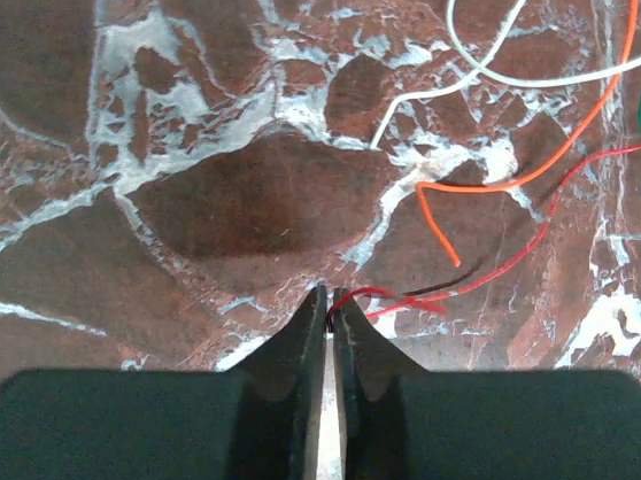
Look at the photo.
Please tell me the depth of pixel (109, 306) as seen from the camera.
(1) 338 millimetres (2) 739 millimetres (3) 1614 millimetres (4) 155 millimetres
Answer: 4
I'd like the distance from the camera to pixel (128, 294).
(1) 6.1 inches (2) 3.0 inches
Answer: 1
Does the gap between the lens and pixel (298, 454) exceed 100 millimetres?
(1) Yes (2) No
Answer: 2
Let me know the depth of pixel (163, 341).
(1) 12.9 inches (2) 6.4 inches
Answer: 2
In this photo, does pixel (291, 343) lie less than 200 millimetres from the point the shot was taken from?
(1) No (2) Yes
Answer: 2
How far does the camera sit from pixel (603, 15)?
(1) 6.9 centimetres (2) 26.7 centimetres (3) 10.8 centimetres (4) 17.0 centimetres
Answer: 4
